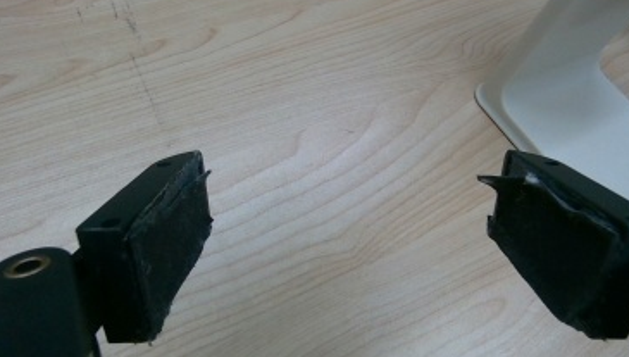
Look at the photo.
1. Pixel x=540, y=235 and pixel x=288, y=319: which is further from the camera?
pixel x=288, y=319
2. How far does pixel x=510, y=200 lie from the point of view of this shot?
3.7 in
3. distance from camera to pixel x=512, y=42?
11.4 in
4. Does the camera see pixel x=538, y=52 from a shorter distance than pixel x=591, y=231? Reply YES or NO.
NO
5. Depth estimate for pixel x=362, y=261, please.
7.3 in
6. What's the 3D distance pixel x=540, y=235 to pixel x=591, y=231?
0.6 in
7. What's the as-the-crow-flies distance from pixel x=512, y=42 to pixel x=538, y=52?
3.5 in
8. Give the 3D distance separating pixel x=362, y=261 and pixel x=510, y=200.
4.0 in
